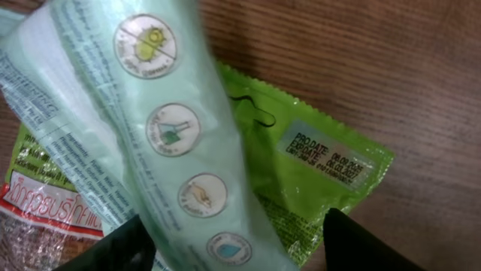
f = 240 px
Lining the jaws up with the green pouch located at x=318, y=165 requires a translation of 3.5 cm to the right and 1.2 cm up.
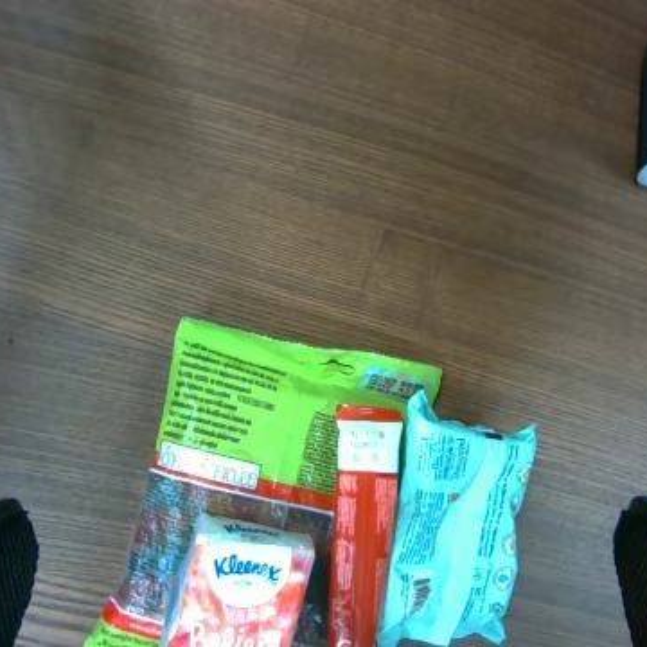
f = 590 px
Lining the jaws up with the pale teal plastic packet located at x=453, y=576 requires a translation of 6.4 cm to the right and 17.0 cm down.
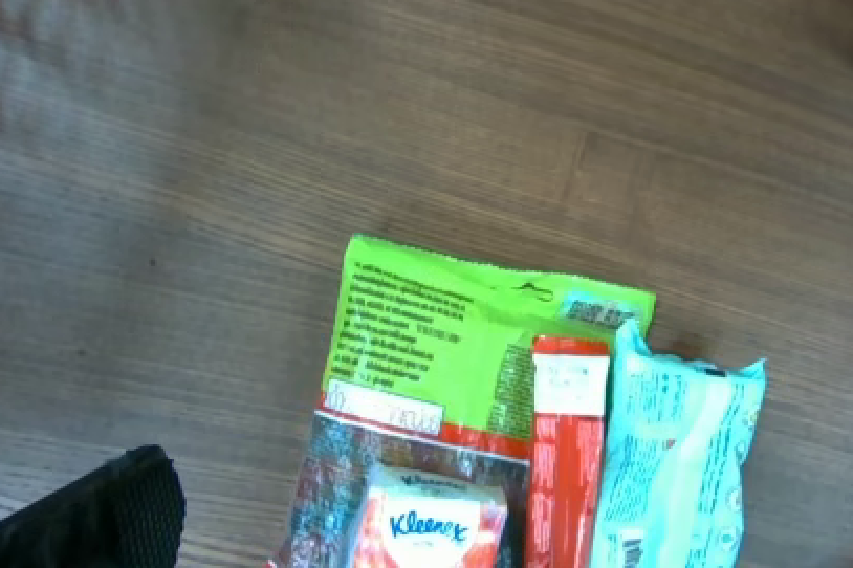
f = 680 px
Lining the jaws up with the pale teal plastic packet located at x=669, y=535 requires a translation of 6.4 cm to the right and 17.0 cm down.
